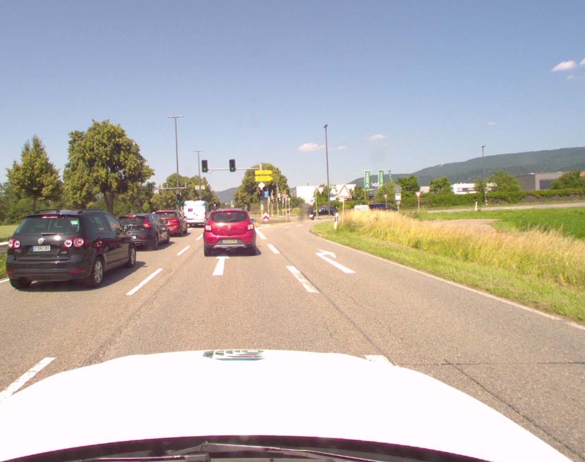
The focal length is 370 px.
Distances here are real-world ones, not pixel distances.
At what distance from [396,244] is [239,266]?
25.5 ft

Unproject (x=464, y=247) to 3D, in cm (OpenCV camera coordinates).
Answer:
(491, 45, 1221)

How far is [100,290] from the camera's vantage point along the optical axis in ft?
22.5

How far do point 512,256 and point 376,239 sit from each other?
7.03m

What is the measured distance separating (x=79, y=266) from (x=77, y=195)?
154 ft

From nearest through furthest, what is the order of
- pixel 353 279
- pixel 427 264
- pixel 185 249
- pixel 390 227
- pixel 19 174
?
1. pixel 353 279
2. pixel 427 264
3. pixel 185 249
4. pixel 390 227
5. pixel 19 174

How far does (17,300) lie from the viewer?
5.84 metres

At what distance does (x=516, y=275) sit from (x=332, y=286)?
13.8 feet

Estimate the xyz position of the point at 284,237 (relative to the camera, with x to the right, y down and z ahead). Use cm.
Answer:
(-59, 31, 1947)

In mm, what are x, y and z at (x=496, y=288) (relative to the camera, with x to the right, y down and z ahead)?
(3365, 947, 7173)

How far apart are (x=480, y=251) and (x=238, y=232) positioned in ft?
22.6

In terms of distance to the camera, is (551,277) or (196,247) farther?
(196,247)

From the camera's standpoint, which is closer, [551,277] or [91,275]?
[91,275]

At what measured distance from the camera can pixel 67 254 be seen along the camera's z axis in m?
6.45

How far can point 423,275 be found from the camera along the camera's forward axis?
872cm

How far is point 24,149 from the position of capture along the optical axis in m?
34.1

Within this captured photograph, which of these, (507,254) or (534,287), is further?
(507,254)

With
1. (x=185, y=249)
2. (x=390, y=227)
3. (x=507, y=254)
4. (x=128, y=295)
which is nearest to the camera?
(x=128, y=295)

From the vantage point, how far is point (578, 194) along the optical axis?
69670 millimetres

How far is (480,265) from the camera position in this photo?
10.4 meters

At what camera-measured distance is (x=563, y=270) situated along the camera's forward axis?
8.94m

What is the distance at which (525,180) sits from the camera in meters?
74.4

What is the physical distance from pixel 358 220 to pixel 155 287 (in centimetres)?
1589
